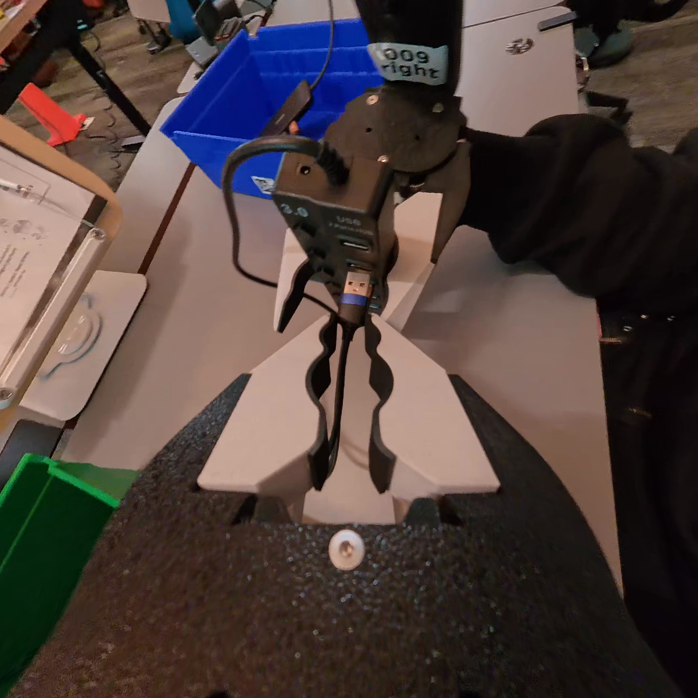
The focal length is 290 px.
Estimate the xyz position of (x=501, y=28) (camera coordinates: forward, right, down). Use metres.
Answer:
(0.441, 0.229, -0.483)

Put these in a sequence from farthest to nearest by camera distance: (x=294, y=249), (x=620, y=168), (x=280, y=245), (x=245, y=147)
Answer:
(x=280, y=245), (x=620, y=168), (x=294, y=249), (x=245, y=147)

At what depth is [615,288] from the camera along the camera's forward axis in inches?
9.87

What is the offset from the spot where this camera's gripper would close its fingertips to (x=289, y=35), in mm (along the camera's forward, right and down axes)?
(257, -84, -424)

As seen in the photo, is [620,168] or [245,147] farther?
[620,168]

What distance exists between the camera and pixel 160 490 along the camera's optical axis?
2.46 inches

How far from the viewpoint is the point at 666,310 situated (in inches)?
10.43

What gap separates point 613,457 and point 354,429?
0.23m

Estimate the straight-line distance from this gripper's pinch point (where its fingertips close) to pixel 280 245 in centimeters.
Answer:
29.6

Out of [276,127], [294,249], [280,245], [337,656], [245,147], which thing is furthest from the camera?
[276,127]

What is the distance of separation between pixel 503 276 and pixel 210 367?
1.145 ft

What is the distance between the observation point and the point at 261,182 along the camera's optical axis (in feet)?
1.32

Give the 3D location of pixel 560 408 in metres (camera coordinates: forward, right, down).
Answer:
(0.248, 0.179, 0.051)

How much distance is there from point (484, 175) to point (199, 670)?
27.8 cm

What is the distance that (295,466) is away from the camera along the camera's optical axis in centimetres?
6.8

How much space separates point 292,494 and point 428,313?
269 mm

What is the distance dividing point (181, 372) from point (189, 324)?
0.221 feet

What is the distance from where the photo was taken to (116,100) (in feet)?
5.90

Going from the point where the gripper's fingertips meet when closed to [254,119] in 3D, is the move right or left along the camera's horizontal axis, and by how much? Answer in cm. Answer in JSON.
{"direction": "left", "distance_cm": 16.0}

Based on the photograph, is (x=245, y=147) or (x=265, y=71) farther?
(x=265, y=71)

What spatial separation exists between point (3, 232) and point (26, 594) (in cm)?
34.9

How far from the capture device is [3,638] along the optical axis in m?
0.26

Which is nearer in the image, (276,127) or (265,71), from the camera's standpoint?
(276,127)

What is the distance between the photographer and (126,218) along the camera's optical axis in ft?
1.73

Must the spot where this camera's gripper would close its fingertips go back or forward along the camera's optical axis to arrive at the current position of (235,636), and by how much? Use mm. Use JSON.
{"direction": "back", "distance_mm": 112}

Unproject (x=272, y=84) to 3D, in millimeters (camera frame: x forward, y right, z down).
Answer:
(482, -125, -434)

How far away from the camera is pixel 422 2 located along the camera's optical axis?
0.12m
